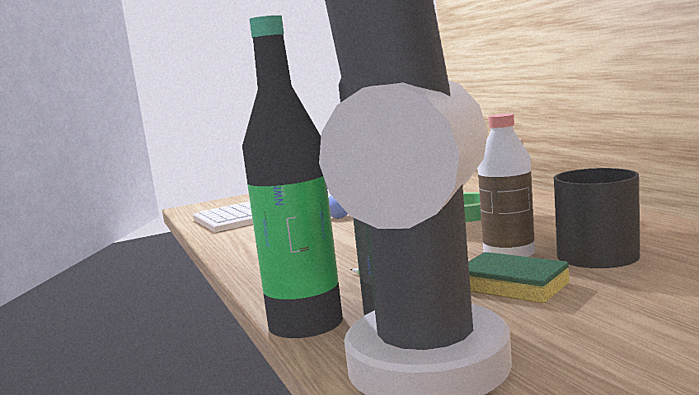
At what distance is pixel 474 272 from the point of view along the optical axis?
67.2cm

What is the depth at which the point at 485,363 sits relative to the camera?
0.467 m

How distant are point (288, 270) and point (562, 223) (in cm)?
32.9

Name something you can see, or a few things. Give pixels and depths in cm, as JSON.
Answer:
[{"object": "sponge", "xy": [518, 276], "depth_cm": 64.2}, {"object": "mug", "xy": [598, 217], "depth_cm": 69.6}, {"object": "bottle", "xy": [288, 197], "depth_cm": 58.4}]

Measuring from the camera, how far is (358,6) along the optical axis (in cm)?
43.9

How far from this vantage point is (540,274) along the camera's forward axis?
0.642 meters

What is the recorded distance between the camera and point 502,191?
0.754m

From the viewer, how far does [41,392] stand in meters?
2.588

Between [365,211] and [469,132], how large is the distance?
9.4 cm

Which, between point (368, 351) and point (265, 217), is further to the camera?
point (265, 217)

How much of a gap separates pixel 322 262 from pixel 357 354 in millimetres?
135

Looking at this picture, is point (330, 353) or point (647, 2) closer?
point (330, 353)

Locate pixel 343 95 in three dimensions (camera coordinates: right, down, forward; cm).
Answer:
(-0.6, -9.4, 59.3)

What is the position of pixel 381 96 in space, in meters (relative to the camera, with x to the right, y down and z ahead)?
(0.021, -0.068, 0.430)

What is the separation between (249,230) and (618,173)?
1.884 feet

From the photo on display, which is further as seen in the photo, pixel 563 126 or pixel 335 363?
pixel 563 126

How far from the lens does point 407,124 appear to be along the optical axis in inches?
16.85

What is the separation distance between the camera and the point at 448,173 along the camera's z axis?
0.425 m
